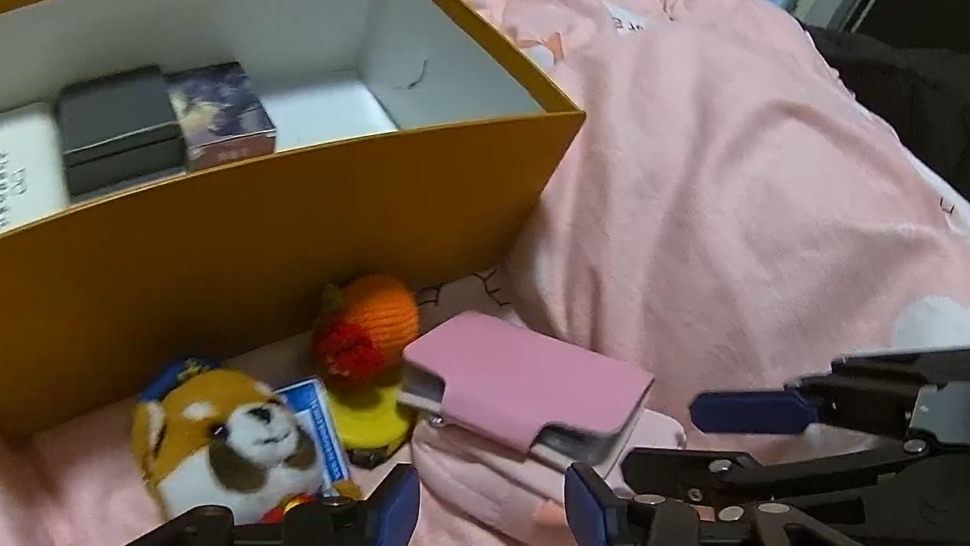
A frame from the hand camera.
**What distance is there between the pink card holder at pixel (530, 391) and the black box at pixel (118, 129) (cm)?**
About 26.5 cm

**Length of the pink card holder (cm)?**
About 10.2 cm

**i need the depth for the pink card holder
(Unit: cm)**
About 23.3 cm

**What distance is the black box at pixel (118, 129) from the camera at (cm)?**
About 25.3 cm

